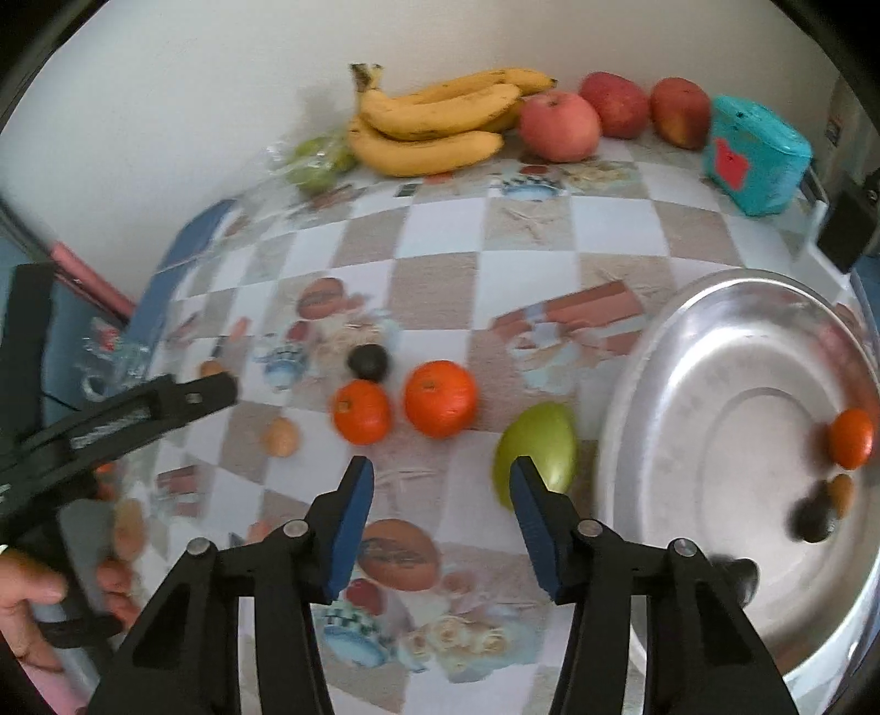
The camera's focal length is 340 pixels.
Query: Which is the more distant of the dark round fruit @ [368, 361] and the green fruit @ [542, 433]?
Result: dark round fruit
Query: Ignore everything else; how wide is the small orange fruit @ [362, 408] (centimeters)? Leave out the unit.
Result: 3.3
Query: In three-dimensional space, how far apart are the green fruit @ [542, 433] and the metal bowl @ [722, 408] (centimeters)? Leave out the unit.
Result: 11.2
